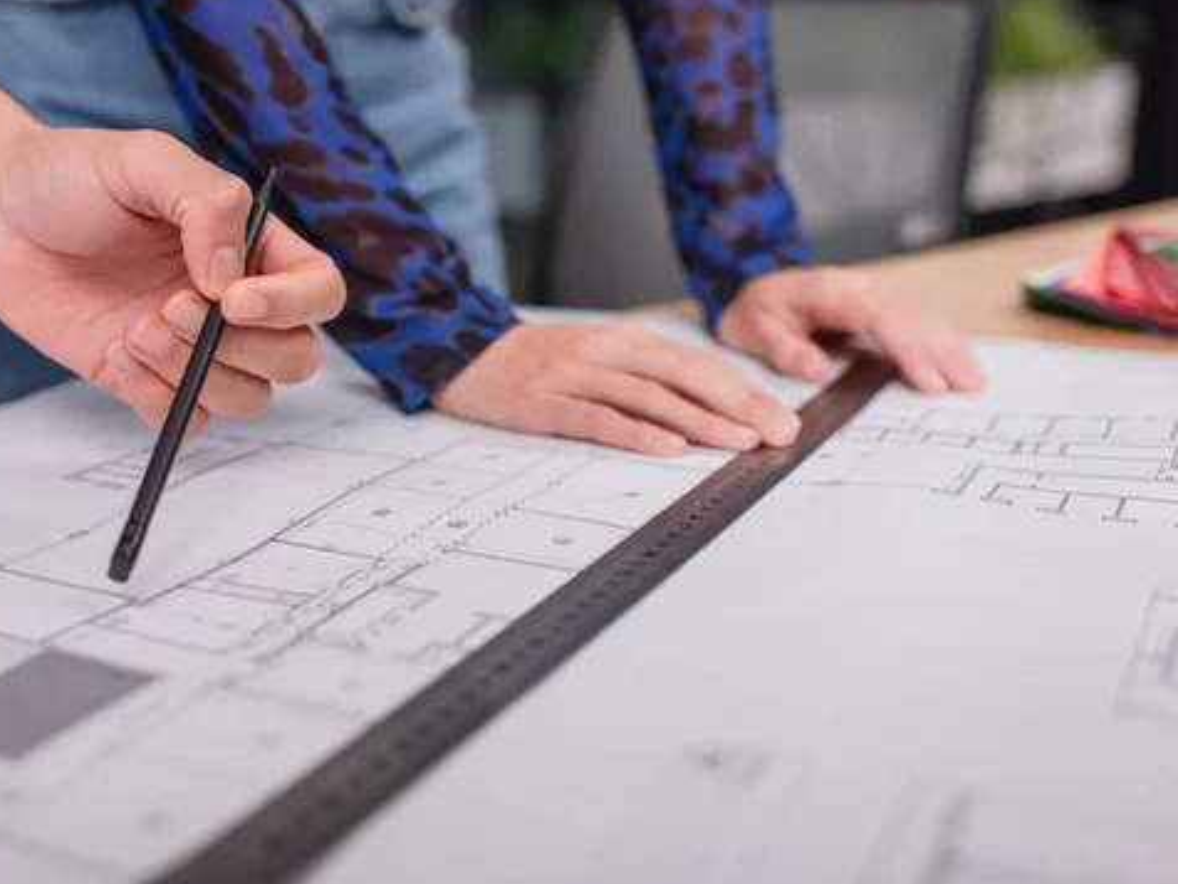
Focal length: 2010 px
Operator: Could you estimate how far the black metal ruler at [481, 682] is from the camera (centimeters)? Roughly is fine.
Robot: 71 centimeters
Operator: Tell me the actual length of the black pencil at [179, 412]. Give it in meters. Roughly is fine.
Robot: 0.18 meters
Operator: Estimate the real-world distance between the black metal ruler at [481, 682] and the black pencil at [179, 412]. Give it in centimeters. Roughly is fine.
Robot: 19 centimeters
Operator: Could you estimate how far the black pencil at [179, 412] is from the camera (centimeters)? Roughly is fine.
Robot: 82 centimeters
